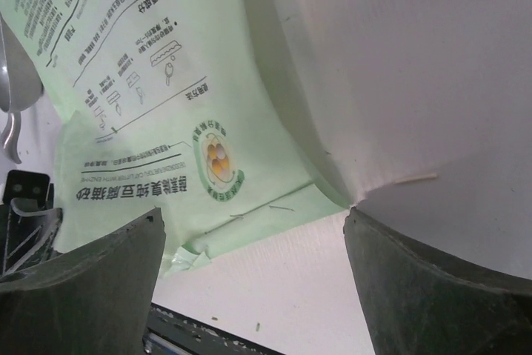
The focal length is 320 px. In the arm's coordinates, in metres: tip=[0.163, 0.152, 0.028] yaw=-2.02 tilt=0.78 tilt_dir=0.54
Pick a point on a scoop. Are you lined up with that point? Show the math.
Scoop: at (13, 80)
Going straight down, the gripper lands at: (282, 195)
Offset right in the picture: about -0.343 m
Offset up in the picture: about 0.017 m
Picture right, in the arm's axes = (cos(yaw), sin(yaw)) = (cos(-2.02), sin(-2.02)) = (-0.434, -0.901)
Picture up, in the arm's axes = (-sin(yaw), cos(yaw)) = (0.901, -0.434)
Move = offset right * picture right + offset up * picture up = -0.343 * (-0.434, -0.901) + 0.017 * (0.901, -0.434) = (0.164, 0.302) m
Goal = tip + move = (0.163, 0.152) + (0.164, 0.302) = (0.327, 0.454) m
Length of the move = sqrt(0.164^2 + 0.302^2) = 0.344 m
Lined up (within 0.02 m)? 0.344 >= 0.02, so no
